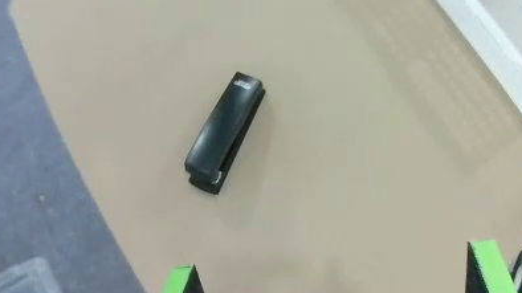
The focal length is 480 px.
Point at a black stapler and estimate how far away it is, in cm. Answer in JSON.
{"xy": [211, 157], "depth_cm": 43.0}
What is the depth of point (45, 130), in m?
1.45
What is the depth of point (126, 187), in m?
0.48
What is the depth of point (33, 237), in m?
1.36
